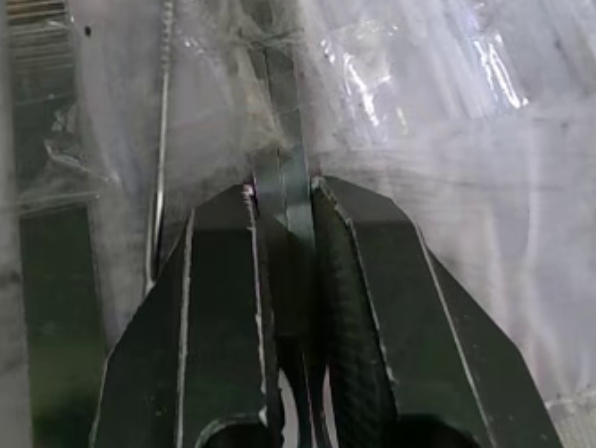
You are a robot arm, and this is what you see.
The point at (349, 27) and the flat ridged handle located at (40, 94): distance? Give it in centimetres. approx. 5 centimetres
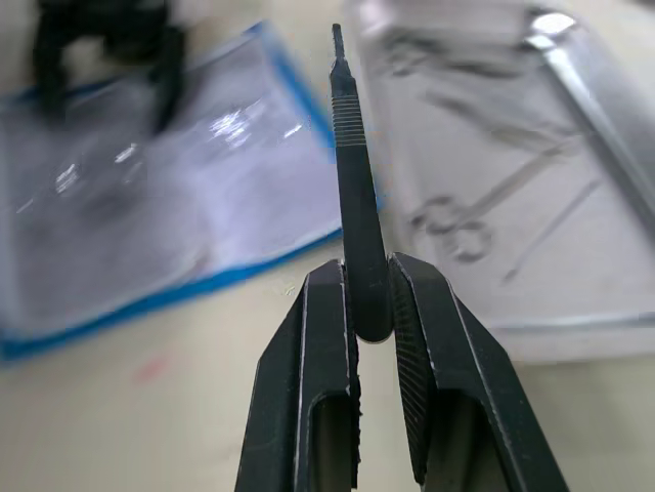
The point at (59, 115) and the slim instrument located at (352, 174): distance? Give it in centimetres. approx. 20 centimetres
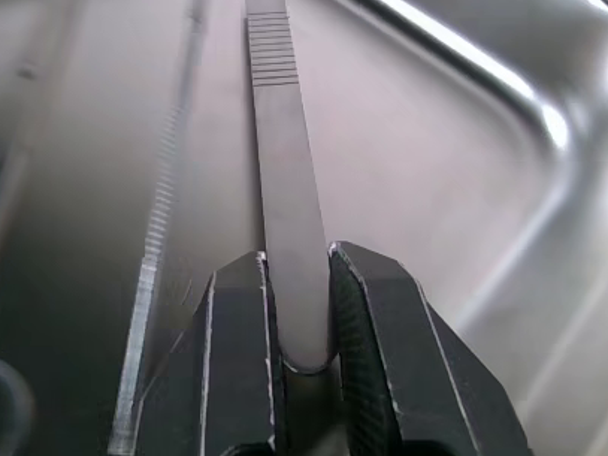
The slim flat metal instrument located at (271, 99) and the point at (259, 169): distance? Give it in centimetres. approx. 2 centimetres
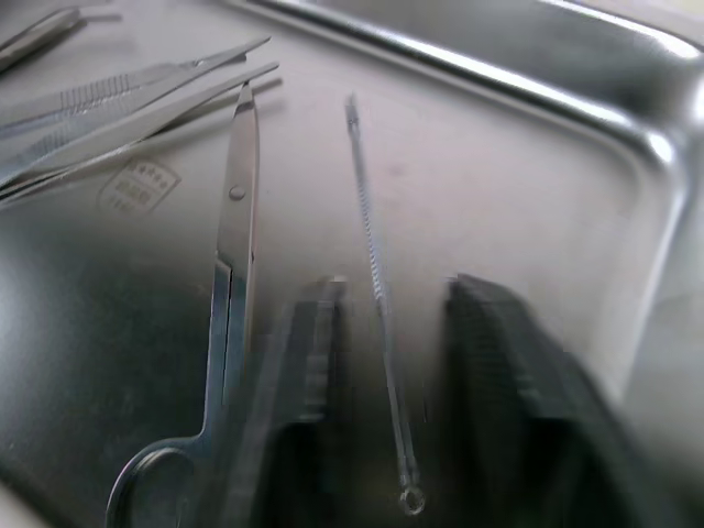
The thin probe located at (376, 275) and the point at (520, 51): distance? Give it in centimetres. approx. 9 centimetres
